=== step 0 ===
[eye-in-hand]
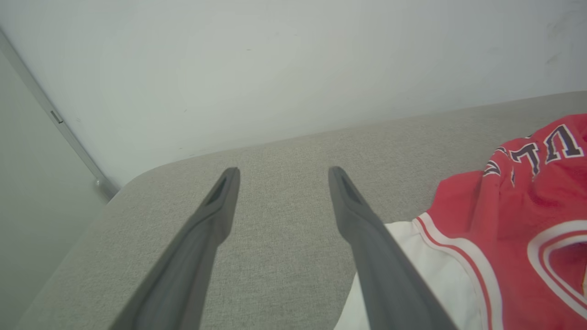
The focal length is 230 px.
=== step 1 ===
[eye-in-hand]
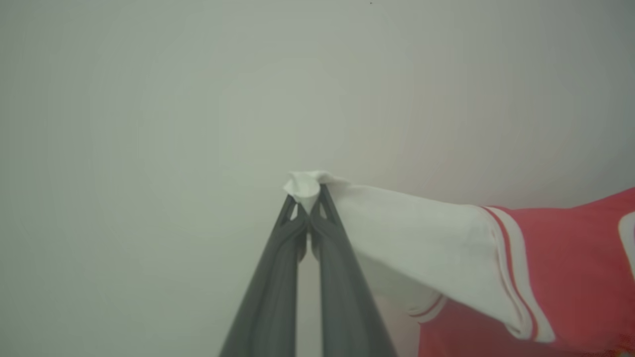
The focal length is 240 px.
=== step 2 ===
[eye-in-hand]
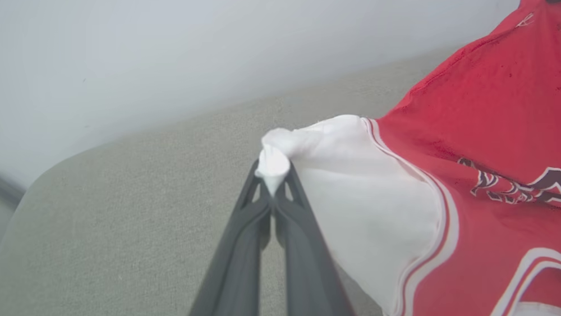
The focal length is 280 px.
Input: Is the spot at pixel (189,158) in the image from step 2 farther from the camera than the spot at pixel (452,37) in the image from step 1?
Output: Yes
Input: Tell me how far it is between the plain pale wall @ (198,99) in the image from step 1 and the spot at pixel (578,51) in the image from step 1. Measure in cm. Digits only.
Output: 46.4
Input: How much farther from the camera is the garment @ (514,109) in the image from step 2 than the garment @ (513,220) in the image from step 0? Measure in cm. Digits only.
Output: 6.4
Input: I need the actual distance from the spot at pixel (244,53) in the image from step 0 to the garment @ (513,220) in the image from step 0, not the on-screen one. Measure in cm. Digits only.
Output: 55.5
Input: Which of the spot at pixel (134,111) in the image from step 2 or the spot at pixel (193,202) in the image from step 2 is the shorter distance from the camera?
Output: spot at pixel (193,202) in the image from step 2
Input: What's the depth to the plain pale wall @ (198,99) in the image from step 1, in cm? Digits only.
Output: 26.8
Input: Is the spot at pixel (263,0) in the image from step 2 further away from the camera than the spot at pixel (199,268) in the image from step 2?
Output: Yes
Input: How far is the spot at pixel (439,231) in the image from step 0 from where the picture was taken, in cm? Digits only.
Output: 21.3
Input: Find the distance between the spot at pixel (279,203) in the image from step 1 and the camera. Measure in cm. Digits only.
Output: 29.0
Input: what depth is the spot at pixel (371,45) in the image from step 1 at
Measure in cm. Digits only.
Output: 26.9
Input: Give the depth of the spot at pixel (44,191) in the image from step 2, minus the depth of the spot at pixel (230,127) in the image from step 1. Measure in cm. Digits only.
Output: 15.4
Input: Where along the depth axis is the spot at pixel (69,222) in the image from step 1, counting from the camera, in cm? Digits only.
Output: 28.0
